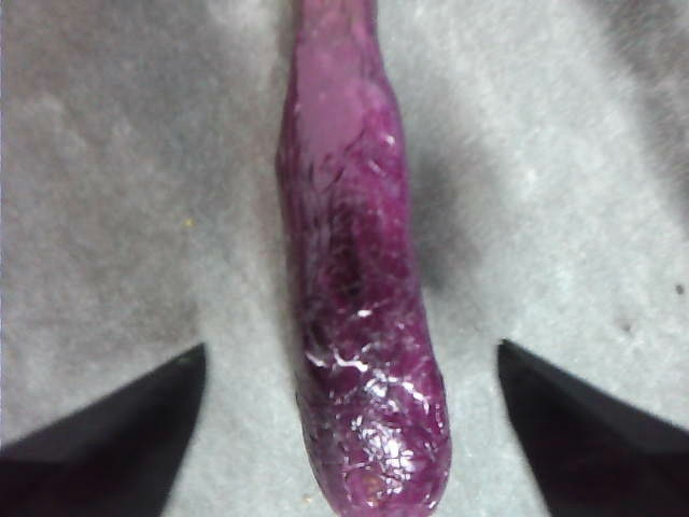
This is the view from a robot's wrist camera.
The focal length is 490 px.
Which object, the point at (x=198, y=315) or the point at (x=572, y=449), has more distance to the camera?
The point at (x=198, y=315).
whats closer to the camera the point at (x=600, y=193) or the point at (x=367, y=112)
The point at (x=367, y=112).
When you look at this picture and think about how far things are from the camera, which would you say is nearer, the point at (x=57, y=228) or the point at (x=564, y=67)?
The point at (x=57, y=228).
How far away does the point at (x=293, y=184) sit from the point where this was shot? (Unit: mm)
124mm.
